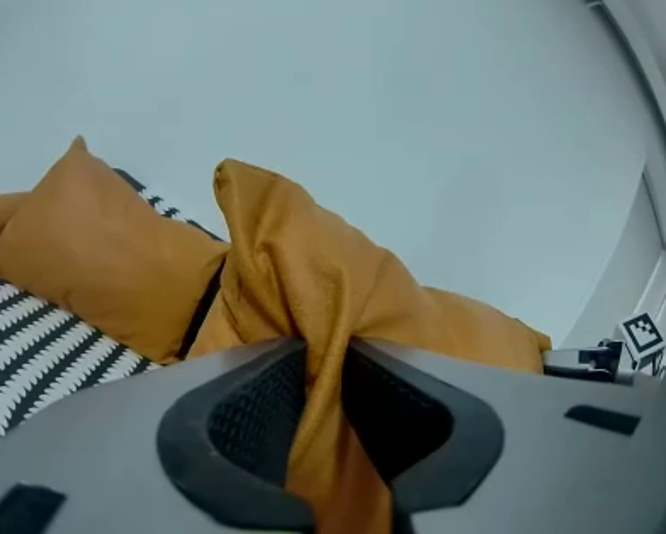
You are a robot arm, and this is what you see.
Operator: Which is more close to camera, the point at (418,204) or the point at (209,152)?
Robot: point at (209,152)
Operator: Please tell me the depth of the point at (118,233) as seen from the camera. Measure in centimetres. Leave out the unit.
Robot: 47.2
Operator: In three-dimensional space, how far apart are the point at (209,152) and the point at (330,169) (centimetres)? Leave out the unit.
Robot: 38.6
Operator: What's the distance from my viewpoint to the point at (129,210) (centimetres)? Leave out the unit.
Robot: 50.2
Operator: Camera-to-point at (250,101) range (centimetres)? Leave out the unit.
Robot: 65.1
